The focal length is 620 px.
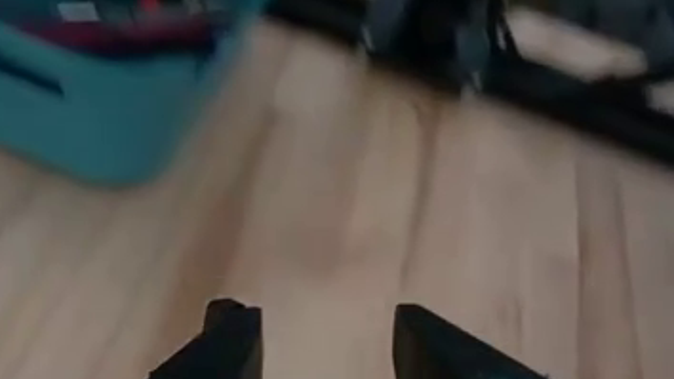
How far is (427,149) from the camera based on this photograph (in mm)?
540

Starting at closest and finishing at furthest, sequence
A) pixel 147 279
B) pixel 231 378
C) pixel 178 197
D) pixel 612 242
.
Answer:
pixel 231 378 < pixel 147 279 < pixel 178 197 < pixel 612 242

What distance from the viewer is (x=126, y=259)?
38.5 cm

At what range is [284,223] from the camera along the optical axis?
443 mm

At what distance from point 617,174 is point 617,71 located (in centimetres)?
9.3

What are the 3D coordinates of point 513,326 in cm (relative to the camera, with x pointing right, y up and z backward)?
(12.4, -9.7, -44.2)

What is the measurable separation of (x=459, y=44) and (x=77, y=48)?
13.13 inches

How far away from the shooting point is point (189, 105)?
40.3 cm

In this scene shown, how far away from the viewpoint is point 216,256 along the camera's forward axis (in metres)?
0.407

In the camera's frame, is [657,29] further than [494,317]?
Yes

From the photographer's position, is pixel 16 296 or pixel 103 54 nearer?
pixel 16 296

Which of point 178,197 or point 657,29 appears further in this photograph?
point 657,29

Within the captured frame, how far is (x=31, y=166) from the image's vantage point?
1.346ft

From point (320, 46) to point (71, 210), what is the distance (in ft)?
0.966

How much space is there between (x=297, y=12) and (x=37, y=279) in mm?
358

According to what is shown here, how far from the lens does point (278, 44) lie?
578 millimetres

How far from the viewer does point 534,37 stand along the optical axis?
711 mm

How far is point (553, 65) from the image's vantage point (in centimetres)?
64.5

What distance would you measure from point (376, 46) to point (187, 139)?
0.217 meters

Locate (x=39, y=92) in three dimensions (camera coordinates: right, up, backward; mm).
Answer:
(-173, 57, -348)

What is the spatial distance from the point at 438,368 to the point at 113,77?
292 millimetres

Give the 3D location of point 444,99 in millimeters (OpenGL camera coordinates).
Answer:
(99, 83, -595)

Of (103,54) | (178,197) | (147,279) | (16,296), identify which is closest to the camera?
(16,296)
